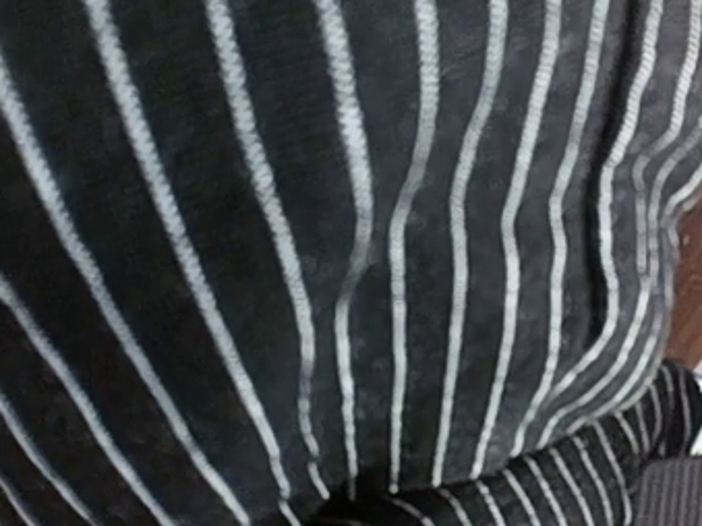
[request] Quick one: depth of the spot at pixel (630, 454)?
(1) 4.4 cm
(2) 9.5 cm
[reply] (2) 9.5 cm
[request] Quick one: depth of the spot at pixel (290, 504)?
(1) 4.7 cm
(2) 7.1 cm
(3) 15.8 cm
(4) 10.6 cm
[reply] (2) 7.1 cm
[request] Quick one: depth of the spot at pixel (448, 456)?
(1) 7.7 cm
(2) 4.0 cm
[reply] (1) 7.7 cm
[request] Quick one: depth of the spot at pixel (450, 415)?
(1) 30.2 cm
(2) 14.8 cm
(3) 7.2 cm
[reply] (3) 7.2 cm
